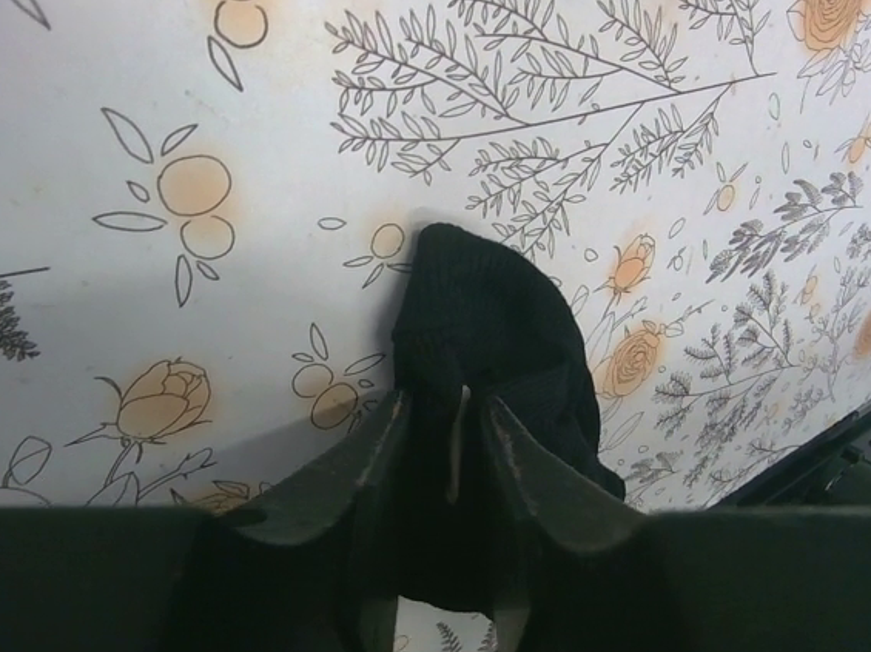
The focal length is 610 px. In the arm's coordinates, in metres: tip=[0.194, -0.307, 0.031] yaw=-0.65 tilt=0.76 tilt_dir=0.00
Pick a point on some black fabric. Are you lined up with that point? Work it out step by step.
Black fabric: pixel (486, 326)
Where the gripper would land if lowered straight down: (443, 408)
Error right in the image ≈ 0.014 m
Error up in the image ≈ 0.017 m
Image right, in the arm's axes = (cos(yaw), sin(yaw)) = (cos(-0.65), sin(-0.65)) = (0.796, -0.605)
Image up, in the arm's axes = (-sin(yaw), cos(yaw)) = (0.605, 0.796)
Move = error right * image right + error up * image up = 0.014 * (0.796, -0.605) + 0.017 * (0.605, 0.796) = (0.021, 0.005) m
Target = tip + move = (0.194, -0.307) + (0.021, 0.005) = (0.215, -0.302) m
Distance to move = sqrt(0.021^2 + 0.005^2) = 0.022 m
Lined up (within 0.02 m)? 0.022 >= 0.02, so no
